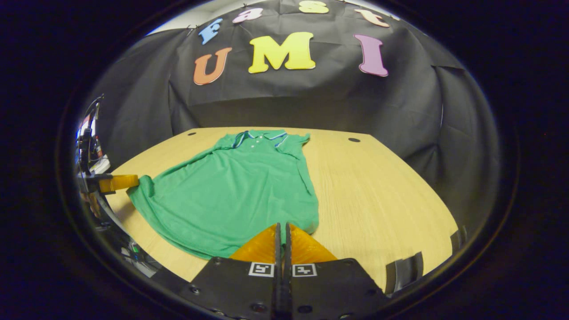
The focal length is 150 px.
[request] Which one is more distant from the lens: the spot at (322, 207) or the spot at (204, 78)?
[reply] The spot at (204, 78)
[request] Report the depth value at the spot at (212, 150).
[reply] Roughly 41.9 cm
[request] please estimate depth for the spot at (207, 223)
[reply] Roughly 18.5 cm
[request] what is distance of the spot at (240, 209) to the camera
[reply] Roughly 22.1 cm
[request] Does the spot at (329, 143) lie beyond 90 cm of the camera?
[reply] No
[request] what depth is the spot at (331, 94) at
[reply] Roughly 57.9 cm
